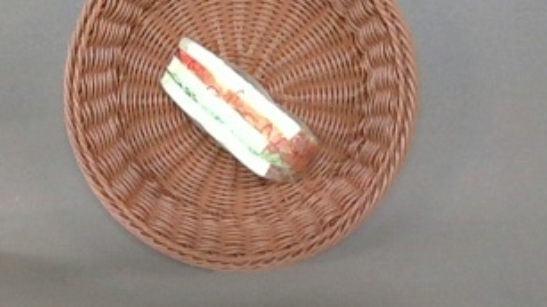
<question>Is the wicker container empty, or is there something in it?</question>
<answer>It isn't empty, as there is a single wrapped-looking item with white, red and green colouring in it.</answer>
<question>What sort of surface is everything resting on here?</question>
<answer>A plain grey surface</answer>
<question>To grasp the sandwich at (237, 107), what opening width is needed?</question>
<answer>Roughly 52 mm.</answer>
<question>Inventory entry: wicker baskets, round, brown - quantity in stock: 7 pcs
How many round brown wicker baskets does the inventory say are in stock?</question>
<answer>The inventory lists 7 pcs in stock.</answer>
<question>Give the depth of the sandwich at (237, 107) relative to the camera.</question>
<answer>Estimated at 531 mm.</answer>
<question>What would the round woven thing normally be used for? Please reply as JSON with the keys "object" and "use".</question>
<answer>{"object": "round wicker basket", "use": "holding or serving items such as bread or fruit"}</answer>
